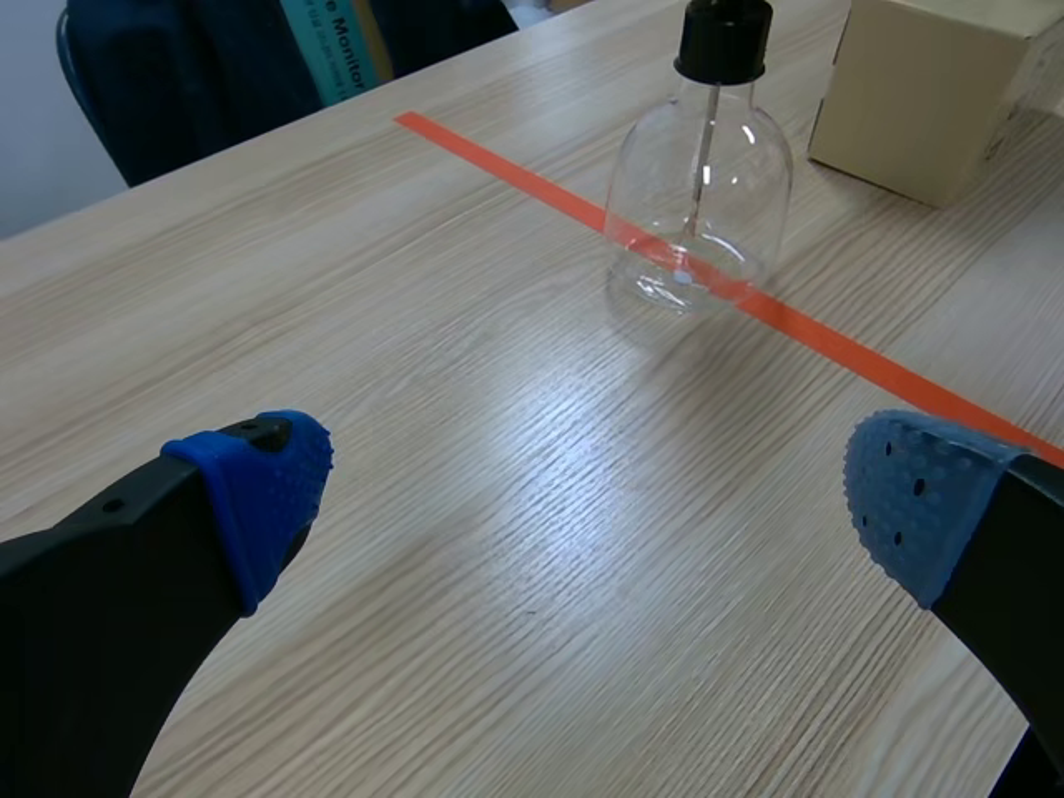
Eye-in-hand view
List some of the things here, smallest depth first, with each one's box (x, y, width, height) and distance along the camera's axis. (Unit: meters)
1. clear bottle: [605, 0, 188, 311], 0.312 m
2. orange tape strip: [396, 111, 668, 356], 0.322 m
3. beige cardboard box: [810, 0, 254, 206], 0.378 m
4. dark blue bag: [66, 0, 449, 185], 0.535 m

